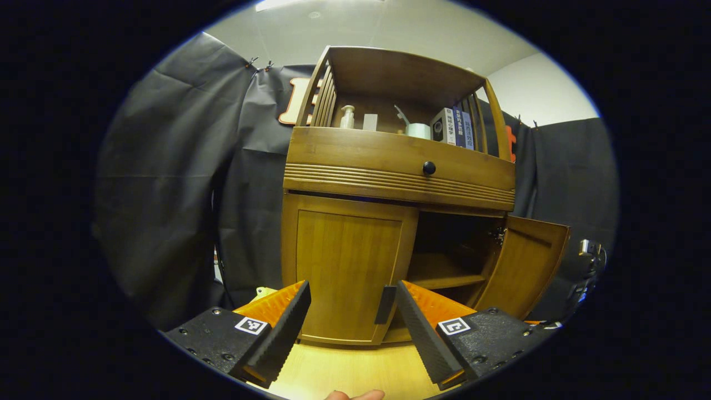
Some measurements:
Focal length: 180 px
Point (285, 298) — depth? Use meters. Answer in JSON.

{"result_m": 0.106}

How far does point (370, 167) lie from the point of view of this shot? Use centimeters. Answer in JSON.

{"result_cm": 30.8}

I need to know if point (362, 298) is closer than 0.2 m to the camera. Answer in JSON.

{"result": false}

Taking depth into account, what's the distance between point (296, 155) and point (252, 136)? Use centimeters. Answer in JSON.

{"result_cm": 48.6}

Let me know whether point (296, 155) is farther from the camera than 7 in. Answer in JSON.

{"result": true}

